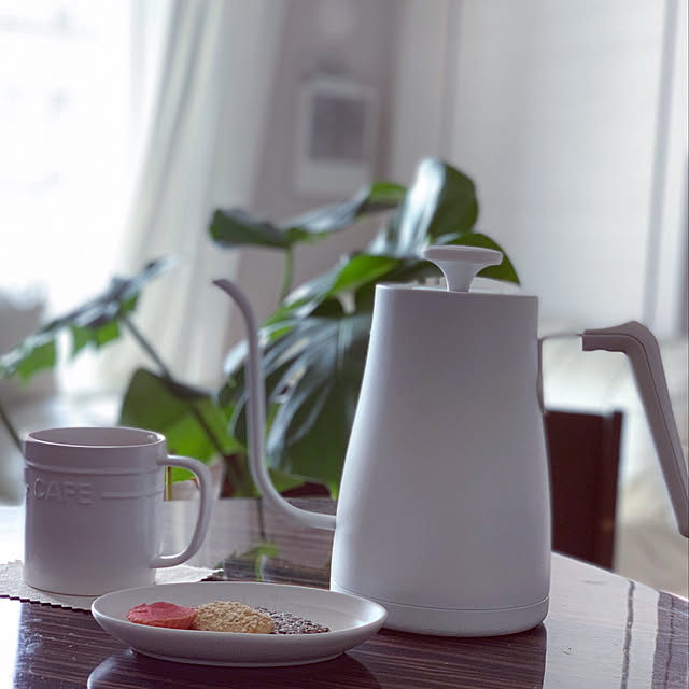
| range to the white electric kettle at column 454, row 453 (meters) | 0.950 |
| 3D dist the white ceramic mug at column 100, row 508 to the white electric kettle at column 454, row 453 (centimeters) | 21.1 |
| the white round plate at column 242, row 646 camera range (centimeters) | 86.9 |
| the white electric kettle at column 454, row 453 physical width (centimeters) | 25.8 |
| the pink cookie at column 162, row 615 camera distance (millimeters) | 901 |
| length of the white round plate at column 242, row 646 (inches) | 6.0 |
